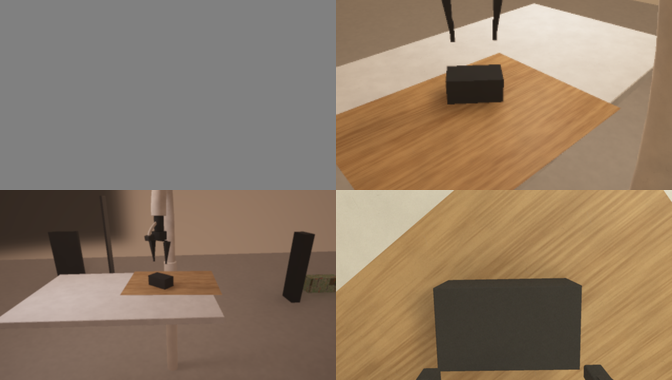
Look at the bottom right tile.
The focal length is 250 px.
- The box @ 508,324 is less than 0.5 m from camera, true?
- yes
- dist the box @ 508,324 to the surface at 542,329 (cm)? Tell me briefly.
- The distance separating the box @ 508,324 and the surface at 542,329 is roughly 3 cm.
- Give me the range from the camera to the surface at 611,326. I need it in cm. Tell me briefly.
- The surface at 611,326 has a depth from the camera of 26 cm.
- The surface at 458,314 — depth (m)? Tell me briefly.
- The z-distance from the camera to the surface at 458,314 is 0.20 m.
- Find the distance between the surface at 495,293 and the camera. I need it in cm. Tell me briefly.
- Measured from the camera, the surface at 495,293 is 20 cm away.
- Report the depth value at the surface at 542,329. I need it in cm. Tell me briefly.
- The surface at 542,329 has a depth from the camera of 20 cm.
